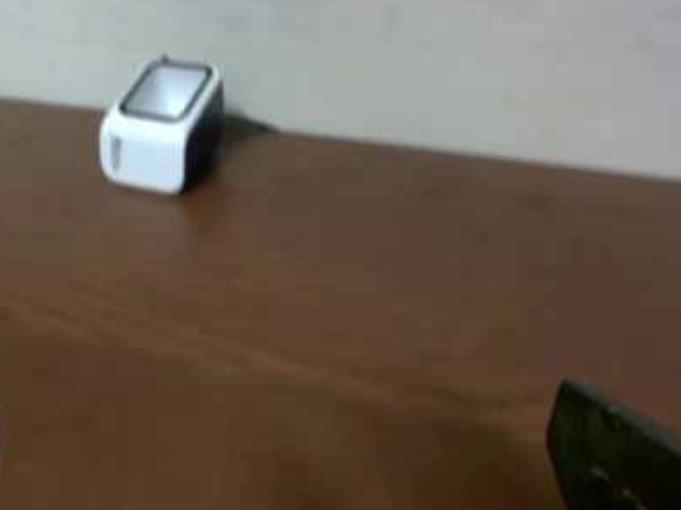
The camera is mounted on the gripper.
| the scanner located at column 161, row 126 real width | 12.0 cm. |
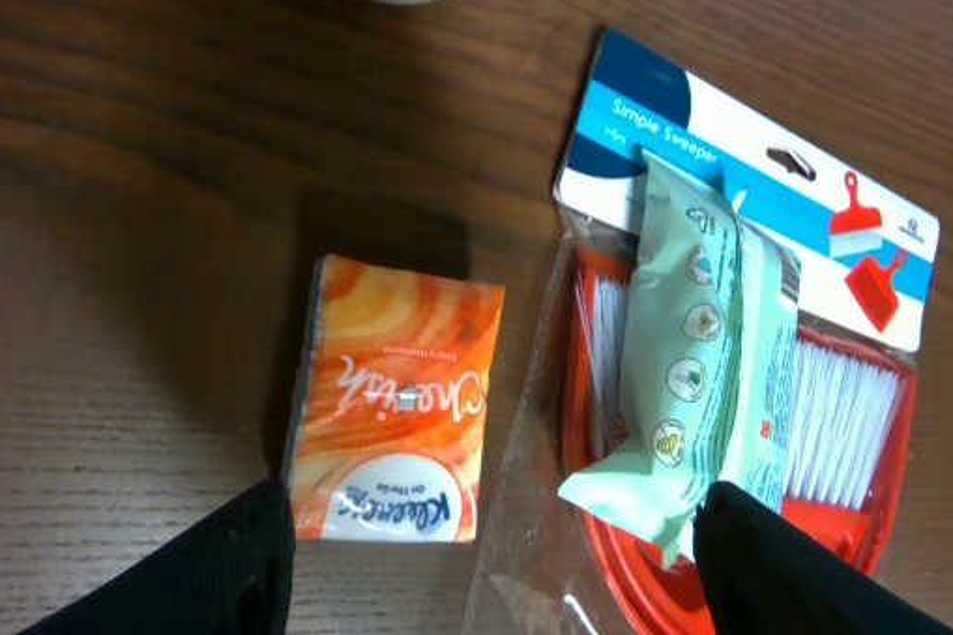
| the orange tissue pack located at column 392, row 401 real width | 5.1 cm. |
